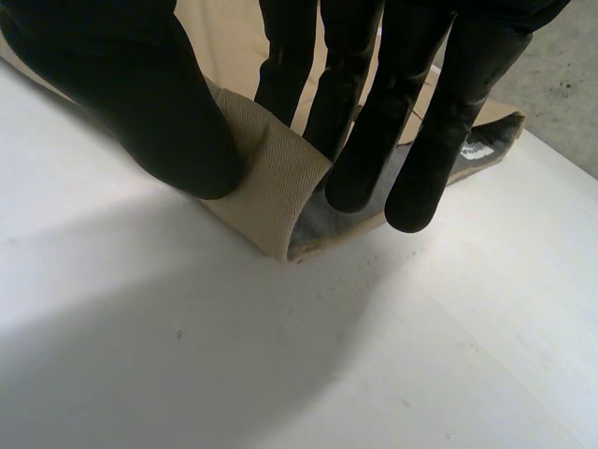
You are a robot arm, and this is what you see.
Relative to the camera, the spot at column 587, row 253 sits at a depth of 27.2 centimetres.
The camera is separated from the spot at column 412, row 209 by 11.5 centimetres.
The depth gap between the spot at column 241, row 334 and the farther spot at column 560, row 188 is 27.5 centimetres.
